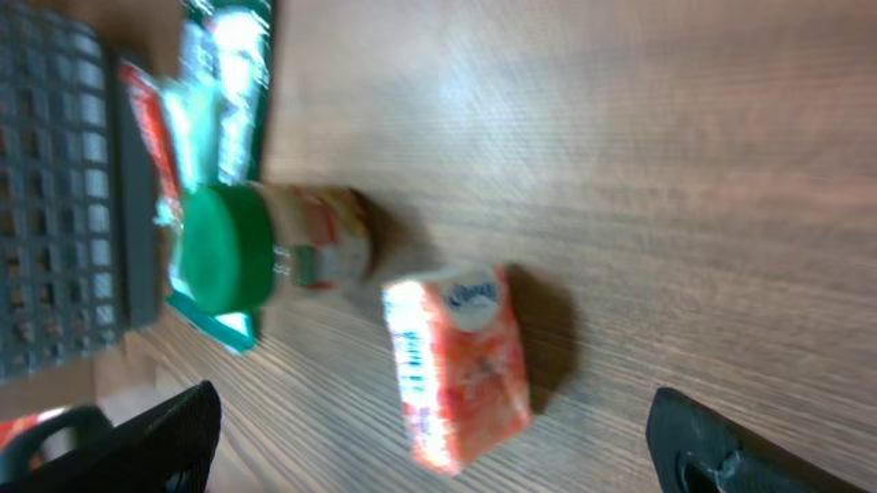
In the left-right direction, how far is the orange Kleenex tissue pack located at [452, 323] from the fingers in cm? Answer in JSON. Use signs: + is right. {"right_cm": 0.7}
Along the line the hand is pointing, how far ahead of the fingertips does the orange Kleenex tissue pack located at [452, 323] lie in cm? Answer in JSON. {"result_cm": 6.6}
